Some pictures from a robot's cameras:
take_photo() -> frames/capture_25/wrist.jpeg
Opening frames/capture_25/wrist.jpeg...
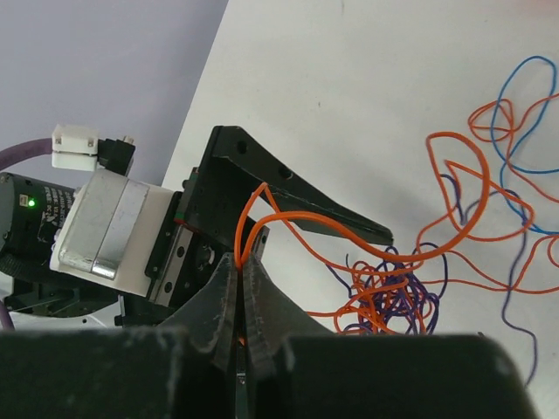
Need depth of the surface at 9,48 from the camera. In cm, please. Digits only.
50.6

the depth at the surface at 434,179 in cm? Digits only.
35.9

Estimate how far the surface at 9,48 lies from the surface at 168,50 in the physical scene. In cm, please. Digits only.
24.1

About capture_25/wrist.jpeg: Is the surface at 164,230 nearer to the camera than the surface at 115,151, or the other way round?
surface at 115,151

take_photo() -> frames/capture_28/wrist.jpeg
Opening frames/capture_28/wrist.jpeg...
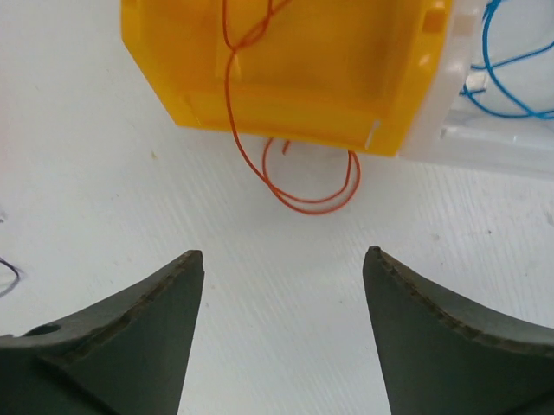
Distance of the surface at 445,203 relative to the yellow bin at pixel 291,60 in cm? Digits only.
12.3

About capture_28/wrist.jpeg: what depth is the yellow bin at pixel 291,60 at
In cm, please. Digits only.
21.2

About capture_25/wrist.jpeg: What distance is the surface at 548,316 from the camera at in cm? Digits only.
29.1

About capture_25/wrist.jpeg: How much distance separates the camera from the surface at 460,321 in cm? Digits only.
33.0

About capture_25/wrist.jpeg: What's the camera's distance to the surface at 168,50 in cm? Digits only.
64.1

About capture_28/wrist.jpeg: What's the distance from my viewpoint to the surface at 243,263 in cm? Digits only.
26.0

